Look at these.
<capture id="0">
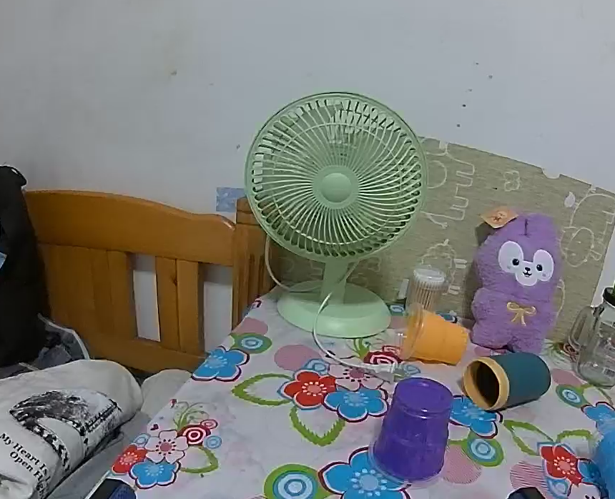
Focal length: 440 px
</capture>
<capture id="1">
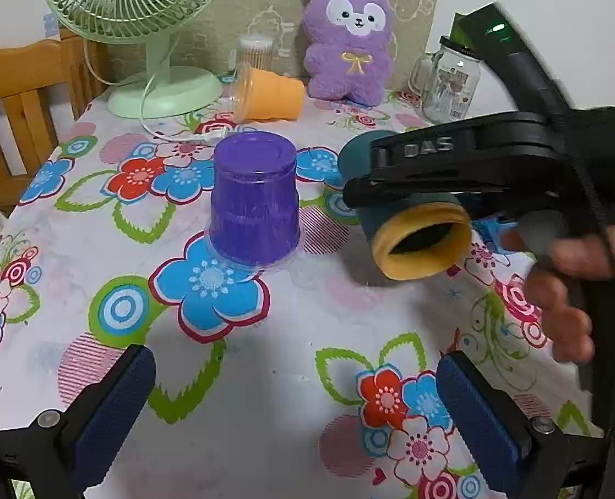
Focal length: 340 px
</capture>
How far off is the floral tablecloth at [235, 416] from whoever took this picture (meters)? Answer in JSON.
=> {"answer_m": 0.168}
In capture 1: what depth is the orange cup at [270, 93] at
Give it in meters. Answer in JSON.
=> {"answer_m": 0.358}
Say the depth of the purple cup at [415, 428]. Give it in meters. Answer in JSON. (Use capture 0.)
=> {"answer_m": 0.328}
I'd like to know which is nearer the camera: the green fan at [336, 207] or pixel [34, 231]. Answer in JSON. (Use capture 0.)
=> {"answer": "green fan at [336, 207]"}
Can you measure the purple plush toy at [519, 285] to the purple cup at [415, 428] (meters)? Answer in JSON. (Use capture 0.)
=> {"answer_m": 0.356}
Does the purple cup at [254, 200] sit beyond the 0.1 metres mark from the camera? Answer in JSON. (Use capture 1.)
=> {"answer": true}
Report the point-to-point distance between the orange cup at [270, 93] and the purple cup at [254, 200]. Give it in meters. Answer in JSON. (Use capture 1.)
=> {"answer_m": 0.217}
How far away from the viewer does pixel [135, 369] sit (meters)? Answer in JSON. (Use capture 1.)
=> {"answer_m": 0.091}
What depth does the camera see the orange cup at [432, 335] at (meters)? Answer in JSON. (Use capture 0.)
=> {"answer_m": 0.530}
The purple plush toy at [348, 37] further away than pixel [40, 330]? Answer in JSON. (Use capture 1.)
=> {"answer": true}
